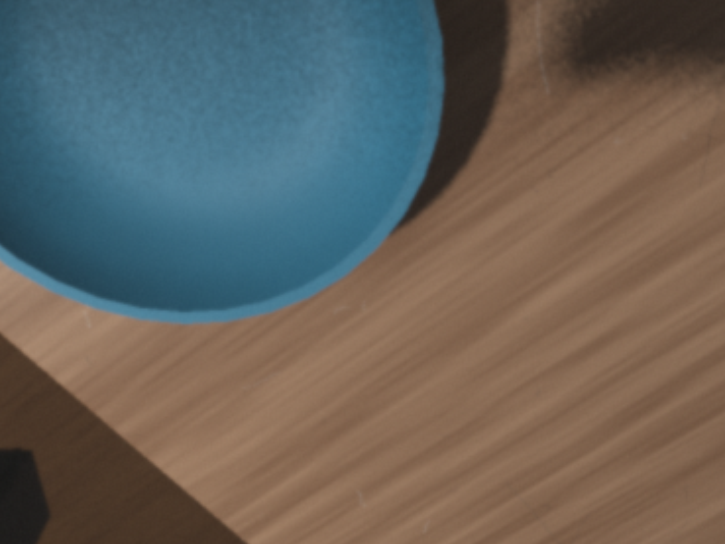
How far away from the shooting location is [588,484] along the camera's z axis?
0.261 meters

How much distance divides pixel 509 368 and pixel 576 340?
0.018m

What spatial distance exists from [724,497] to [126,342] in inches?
6.54

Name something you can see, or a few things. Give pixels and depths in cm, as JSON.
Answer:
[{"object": "bowl", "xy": [160, 110], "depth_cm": 21.4}]

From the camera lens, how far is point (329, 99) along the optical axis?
209 millimetres

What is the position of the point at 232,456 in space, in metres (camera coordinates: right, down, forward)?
(-0.035, 0.049, 0.262)

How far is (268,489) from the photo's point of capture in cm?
26.7

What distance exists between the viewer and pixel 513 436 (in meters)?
0.255

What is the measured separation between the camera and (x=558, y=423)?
0.252 m

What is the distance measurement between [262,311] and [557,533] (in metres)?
0.115

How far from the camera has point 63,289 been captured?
0.705ft

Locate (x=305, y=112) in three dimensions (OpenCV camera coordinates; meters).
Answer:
(-0.012, -0.034, 0.212)

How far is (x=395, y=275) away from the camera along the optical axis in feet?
0.768

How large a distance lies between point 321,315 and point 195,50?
0.230 ft

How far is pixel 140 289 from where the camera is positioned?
218mm
